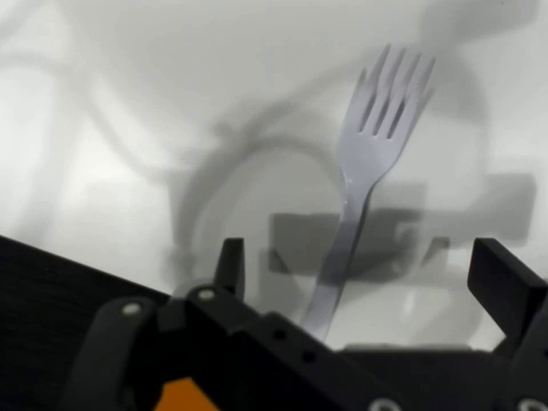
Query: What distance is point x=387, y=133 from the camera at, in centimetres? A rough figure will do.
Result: That's 17 cm.
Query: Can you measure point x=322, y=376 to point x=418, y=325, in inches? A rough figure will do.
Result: Estimated: 6 in.
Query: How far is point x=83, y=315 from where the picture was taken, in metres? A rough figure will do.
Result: That's 0.93 m.
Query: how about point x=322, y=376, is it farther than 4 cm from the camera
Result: Yep
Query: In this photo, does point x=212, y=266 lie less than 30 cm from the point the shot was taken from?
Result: Yep
